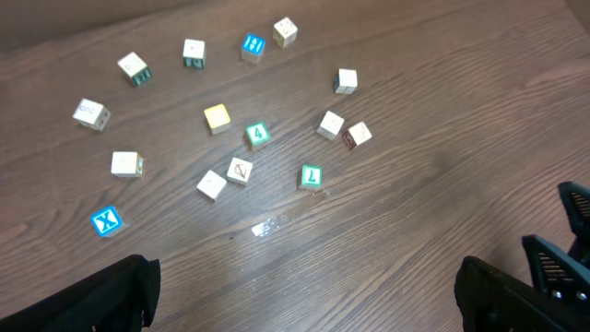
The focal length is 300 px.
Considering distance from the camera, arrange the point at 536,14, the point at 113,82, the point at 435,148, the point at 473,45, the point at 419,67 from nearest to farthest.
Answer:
the point at 113,82 → the point at 435,148 → the point at 419,67 → the point at 473,45 → the point at 536,14

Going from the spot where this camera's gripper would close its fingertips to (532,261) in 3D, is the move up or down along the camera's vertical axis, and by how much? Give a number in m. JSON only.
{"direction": "down", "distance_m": 0.067}

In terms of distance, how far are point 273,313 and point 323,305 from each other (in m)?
0.073

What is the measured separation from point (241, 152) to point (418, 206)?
0.307 m

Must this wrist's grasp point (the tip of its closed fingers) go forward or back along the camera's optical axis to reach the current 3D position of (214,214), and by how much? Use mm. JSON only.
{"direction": "forward", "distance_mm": 342}

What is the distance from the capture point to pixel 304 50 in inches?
21.10

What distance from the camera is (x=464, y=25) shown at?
627 mm

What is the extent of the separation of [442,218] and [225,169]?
37.1cm

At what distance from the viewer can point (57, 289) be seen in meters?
0.378

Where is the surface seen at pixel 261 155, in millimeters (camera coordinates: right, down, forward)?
(-55, -18, 473)

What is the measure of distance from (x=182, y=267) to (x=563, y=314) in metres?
0.424

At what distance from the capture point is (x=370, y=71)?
55.2 centimetres

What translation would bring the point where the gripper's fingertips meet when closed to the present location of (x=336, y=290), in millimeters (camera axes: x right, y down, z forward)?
(62, 150, 350)

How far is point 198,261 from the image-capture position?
418mm

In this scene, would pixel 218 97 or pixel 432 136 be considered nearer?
pixel 218 97

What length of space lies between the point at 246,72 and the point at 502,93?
51.1 centimetres

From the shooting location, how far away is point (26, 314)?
63mm

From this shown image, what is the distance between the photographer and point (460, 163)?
1.774 ft

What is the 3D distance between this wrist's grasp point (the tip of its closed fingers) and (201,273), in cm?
36.4

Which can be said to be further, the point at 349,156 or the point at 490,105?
the point at 490,105

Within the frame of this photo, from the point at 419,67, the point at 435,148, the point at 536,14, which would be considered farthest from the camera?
the point at 536,14

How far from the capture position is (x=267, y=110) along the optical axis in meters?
0.493

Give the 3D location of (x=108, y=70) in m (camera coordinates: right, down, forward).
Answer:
(-0.290, -0.148, 0.458)

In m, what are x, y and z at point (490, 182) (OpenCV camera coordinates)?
(0.357, 0.028, 0.544)

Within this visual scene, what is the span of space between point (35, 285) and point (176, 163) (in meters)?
0.227

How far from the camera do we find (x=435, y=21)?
2.013 feet

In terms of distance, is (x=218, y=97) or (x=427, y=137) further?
(x=427, y=137)
